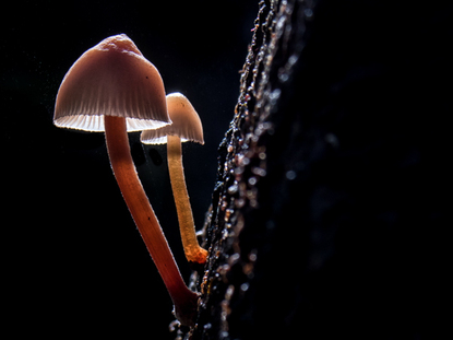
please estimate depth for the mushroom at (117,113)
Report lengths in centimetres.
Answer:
It's about 9.8 cm away.
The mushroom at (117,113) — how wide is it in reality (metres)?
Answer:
Looks like 0.022 m.
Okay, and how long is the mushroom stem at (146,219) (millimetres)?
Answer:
47 mm.
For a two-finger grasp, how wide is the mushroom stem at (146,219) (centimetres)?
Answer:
It measures about 0.4 cm.
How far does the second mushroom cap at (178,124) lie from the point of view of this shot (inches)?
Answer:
It's roughly 5.1 in from the lens.
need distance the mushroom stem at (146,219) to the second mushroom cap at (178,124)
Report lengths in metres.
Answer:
Estimated: 0.033 m.
